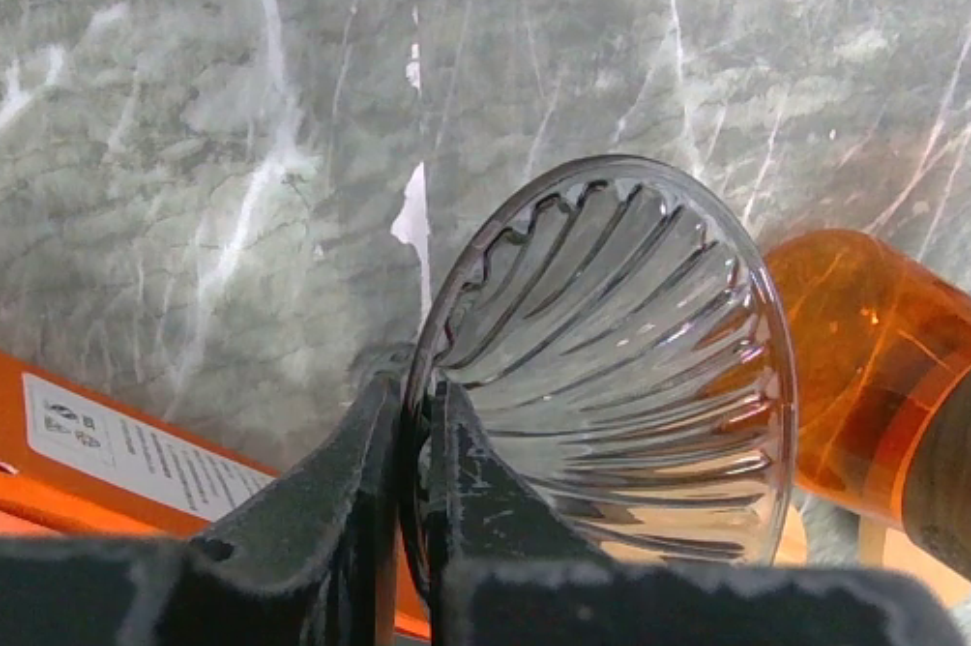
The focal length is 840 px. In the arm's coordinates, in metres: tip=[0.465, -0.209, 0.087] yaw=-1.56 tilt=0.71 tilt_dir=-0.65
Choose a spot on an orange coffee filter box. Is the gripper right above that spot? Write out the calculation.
Orange coffee filter box: pixel (16, 457)
Going straight down, the gripper lands at: (300, 279)
Error right in the image: about -0.067 m
Error up in the image: about -0.007 m
Image right, in the arm's axes = (cos(yaw), sin(yaw)) = (cos(-1.56), sin(-1.56)) = (0.011, -1.000)
Image up, in the arm's axes = (-sin(yaw), cos(yaw)) = (1.000, 0.011)
Move = error right * image right + error up * image up = -0.067 * (0.011, -1.000) + (-0.007) * (1.000, 0.011) = (-0.008, 0.067) m
Target = tip + move = (0.465, -0.209) + (-0.008, 0.067) = (0.457, -0.142) m
Distance to move = sqrt((-0.008)^2 + 0.067^2) = 0.067 m
Lined up (within 0.02 m)? 0.067 >= 0.02, so no
